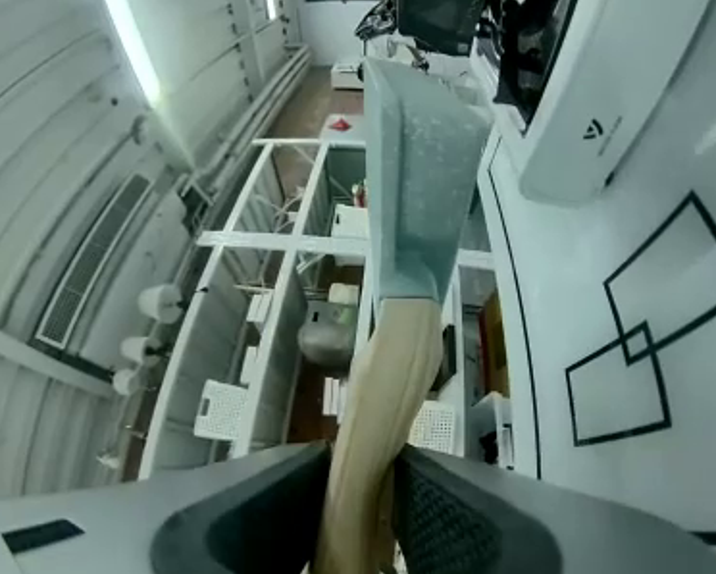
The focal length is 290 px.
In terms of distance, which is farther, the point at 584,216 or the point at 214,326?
the point at 214,326

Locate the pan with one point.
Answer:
[422,176]

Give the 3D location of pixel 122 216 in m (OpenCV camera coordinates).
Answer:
(-1.485, -0.459, 1.538)

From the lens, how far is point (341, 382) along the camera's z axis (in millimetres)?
1207

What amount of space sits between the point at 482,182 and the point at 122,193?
82.66 inches

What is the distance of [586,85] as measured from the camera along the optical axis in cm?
10.8

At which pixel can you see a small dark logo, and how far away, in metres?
(593,128), 0.125 metres

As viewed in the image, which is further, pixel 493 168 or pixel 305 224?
pixel 305 224

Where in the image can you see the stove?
(616, 10)

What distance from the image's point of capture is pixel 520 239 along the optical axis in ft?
1.101

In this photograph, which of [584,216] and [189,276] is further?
[189,276]

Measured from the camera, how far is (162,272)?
1.932 metres

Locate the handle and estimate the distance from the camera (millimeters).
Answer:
(366, 474), 87 millimeters

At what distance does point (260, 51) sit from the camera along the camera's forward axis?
322.5 cm

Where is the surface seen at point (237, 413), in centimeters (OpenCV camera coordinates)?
(-51.0, 52.6, 111.3)

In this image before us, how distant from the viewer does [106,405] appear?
5.326 feet

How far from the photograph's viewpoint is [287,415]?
1.587m

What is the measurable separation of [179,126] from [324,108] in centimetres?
190.4

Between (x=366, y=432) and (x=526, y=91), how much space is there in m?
0.219

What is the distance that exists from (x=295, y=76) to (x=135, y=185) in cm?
330.0

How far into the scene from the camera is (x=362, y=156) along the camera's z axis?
210.2 cm
